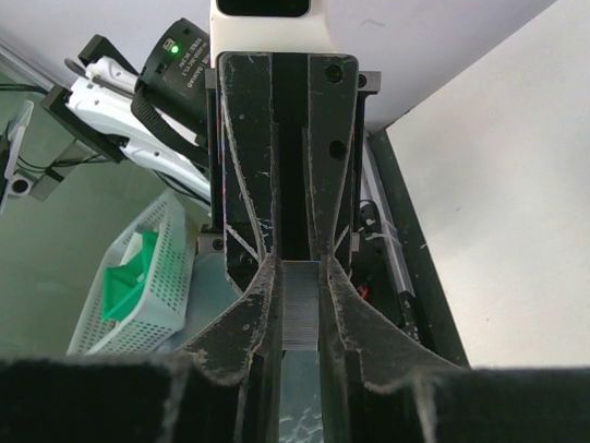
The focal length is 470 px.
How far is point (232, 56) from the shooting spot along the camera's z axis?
0.627 ft

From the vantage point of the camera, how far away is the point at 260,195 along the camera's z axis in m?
0.18

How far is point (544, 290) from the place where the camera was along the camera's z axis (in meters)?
0.41

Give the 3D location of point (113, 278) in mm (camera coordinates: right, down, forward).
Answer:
(-343, 108, 901)

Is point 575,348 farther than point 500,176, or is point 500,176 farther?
point 500,176

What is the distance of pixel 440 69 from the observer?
0.73 m

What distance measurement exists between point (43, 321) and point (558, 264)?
4.318 ft

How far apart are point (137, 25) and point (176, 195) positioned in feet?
1.29

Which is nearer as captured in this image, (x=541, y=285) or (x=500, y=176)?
(x=541, y=285)

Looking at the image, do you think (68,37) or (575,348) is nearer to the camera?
(575,348)

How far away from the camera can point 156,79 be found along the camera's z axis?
272 millimetres

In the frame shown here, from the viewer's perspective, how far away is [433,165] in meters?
0.60

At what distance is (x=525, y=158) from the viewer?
0.50 meters

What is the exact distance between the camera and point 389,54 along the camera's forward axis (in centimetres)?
71.2

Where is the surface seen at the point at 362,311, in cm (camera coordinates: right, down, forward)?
(1.4, 1.9, 9.8)

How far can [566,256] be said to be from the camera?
413 mm

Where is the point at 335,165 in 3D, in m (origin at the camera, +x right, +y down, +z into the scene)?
(0.016, -0.022, 0.187)

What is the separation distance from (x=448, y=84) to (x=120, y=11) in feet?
1.57

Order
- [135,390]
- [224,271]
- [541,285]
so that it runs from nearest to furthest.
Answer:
[135,390] < [541,285] < [224,271]

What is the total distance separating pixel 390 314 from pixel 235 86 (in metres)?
0.38

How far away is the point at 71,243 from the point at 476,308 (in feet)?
3.36

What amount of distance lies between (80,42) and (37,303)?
84.9 centimetres

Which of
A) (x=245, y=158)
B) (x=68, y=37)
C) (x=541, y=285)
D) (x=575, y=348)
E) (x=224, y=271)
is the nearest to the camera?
(x=245, y=158)
